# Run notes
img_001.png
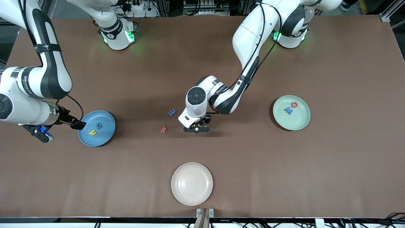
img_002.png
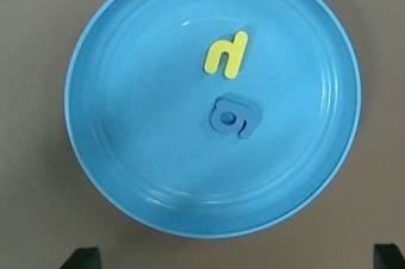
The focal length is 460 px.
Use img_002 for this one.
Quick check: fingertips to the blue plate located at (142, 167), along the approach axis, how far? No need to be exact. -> The blue plate located at (142, 167) is 17 cm ahead.
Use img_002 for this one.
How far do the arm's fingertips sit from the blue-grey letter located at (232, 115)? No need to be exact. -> Approximately 17 cm.
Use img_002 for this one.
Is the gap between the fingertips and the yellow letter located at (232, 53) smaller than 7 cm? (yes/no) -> no
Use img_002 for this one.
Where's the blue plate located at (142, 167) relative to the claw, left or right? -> Left for the blue plate located at (142, 167).
